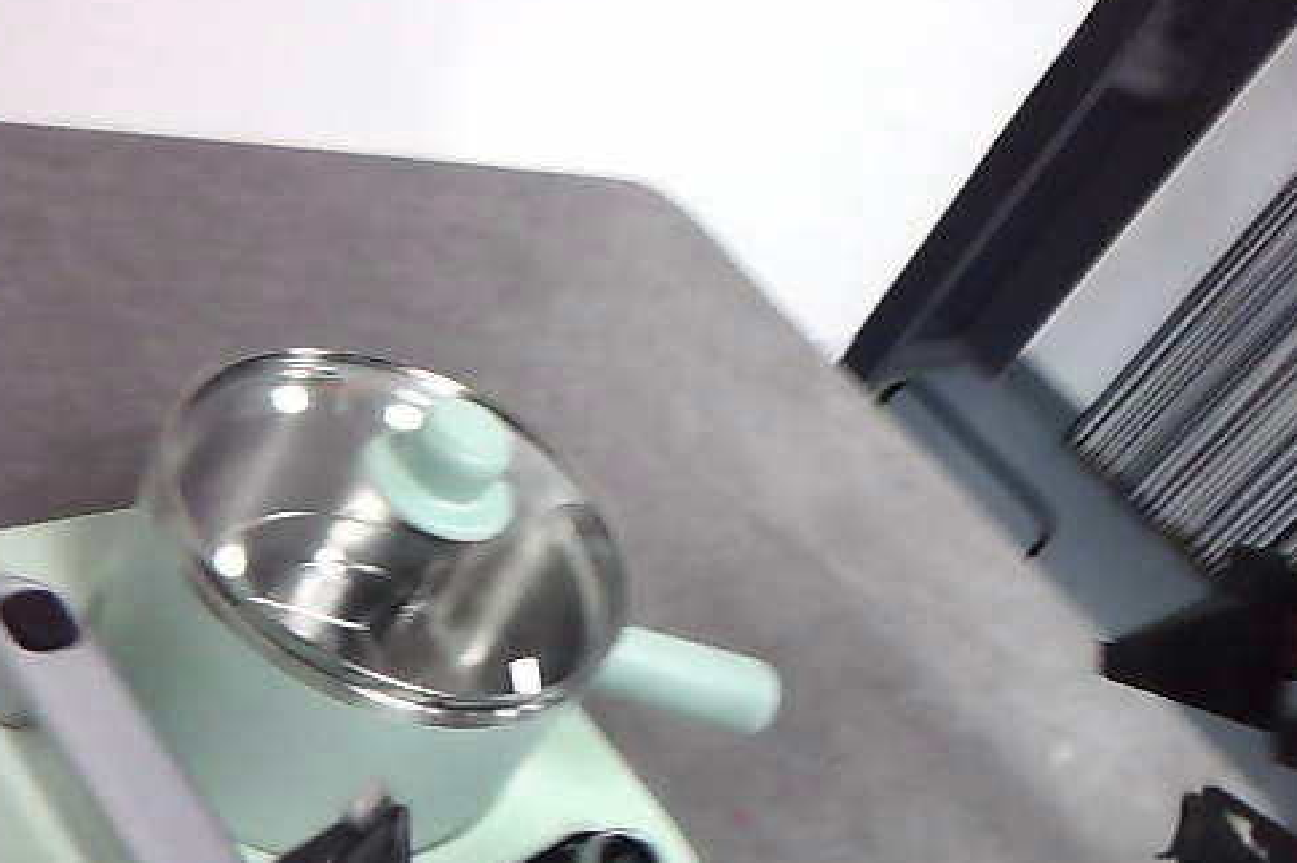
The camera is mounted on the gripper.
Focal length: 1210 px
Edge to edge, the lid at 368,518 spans 11 centimeters.
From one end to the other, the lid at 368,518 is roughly 15 centimeters.
